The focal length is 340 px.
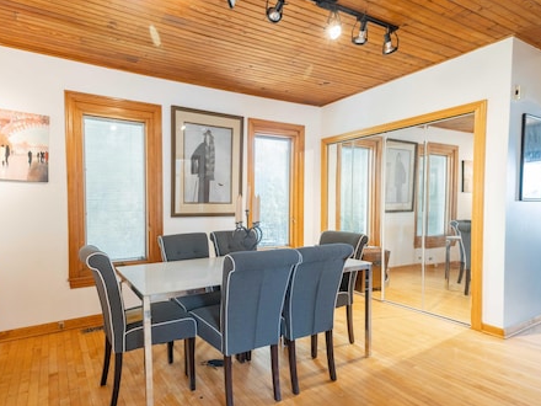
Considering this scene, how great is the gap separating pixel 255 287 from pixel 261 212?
2745 mm

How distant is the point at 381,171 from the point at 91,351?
377 cm

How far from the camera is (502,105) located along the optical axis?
11.1ft

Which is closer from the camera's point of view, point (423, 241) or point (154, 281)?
point (154, 281)

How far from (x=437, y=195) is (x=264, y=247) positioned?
2.07m

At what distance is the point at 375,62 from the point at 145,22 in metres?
2.30

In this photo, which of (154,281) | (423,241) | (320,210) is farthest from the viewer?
(320,210)

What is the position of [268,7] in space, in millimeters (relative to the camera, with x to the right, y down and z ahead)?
(-33, -1366, 2464)

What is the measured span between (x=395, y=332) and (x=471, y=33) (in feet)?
8.98

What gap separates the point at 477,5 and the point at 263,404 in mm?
3185

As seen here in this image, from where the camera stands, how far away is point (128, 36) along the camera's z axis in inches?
109

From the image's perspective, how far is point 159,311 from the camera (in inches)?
88.1

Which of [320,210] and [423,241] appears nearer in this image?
[423,241]

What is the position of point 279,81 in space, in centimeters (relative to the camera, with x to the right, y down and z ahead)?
(8, -142, 410)

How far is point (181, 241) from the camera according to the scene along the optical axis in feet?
9.73

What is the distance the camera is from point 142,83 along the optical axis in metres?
3.58

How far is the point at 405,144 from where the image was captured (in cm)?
422

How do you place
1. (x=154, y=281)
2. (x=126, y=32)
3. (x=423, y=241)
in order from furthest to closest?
(x=423, y=241), (x=126, y=32), (x=154, y=281)

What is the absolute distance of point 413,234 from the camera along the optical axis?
418 centimetres

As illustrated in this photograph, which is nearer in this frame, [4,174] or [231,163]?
[4,174]

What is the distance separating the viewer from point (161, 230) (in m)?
3.68

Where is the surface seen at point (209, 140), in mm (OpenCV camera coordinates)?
(-755, -742, 4042)

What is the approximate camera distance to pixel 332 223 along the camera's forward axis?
198 inches
